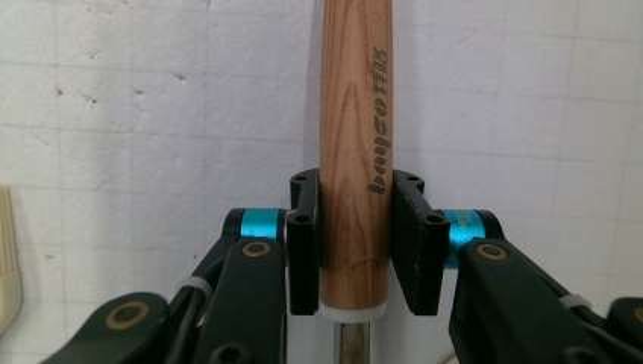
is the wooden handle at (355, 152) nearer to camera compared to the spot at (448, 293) yes
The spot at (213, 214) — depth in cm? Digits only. 11
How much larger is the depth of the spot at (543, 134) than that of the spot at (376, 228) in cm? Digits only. 3
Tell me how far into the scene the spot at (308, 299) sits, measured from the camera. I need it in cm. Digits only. 7
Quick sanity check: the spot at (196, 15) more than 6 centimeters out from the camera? yes
